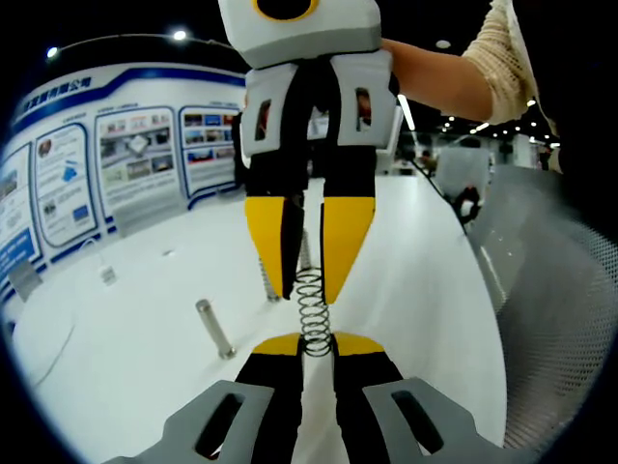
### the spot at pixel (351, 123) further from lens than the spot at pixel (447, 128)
No.

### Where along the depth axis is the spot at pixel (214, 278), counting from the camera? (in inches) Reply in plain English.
10.9 inches or so.

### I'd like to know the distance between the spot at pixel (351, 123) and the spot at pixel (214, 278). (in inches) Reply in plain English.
Somewhere around 11.1 inches.

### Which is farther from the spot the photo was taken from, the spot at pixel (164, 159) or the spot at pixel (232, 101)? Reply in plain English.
The spot at pixel (232, 101) is deeper.

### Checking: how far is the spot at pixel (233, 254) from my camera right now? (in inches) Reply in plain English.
14.0 inches.

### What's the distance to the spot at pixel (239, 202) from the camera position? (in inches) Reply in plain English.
38.0 inches.

